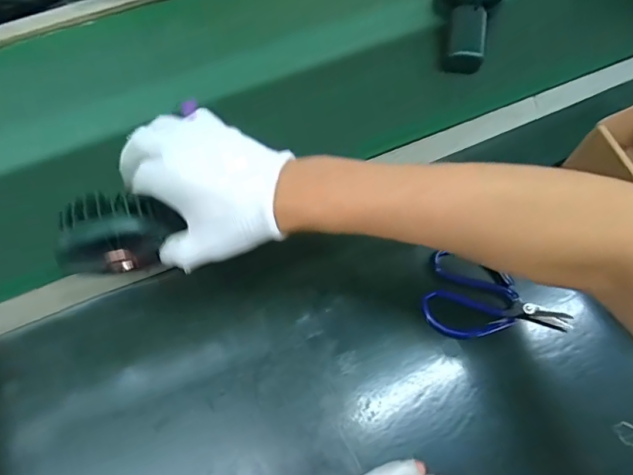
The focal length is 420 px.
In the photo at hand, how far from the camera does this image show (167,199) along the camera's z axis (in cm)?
30.7

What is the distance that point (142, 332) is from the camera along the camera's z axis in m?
0.369

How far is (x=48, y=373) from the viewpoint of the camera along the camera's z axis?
0.351 m

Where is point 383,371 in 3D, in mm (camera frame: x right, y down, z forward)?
(58, 117, 359)

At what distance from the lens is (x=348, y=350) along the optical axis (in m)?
0.365

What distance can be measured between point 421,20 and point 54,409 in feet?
2.073

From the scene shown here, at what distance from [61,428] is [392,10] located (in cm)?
63.8

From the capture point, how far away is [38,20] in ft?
2.007

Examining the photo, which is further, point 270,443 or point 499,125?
point 499,125

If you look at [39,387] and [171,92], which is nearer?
[39,387]

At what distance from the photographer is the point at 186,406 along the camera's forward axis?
34.0 cm

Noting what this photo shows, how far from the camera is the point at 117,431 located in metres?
0.329

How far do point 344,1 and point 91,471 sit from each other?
0.642 meters

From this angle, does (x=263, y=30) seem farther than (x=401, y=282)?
Yes

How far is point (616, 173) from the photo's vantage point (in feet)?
1.254

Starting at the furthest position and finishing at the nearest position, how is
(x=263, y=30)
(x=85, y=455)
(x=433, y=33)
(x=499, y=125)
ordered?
(x=263, y=30), (x=433, y=33), (x=499, y=125), (x=85, y=455)

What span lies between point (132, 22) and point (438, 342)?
0.606m

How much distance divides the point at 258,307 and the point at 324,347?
0.070 meters

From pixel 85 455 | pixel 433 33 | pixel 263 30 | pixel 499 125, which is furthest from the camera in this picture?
pixel 263 30

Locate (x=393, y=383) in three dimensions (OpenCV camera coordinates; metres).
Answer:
(0.065, 0.127, 0.355)

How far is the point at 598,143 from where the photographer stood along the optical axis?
0.395 meters

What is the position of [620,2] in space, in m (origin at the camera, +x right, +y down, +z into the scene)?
(0.436, -0.335, 0.666)

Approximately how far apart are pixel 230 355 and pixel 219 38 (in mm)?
511
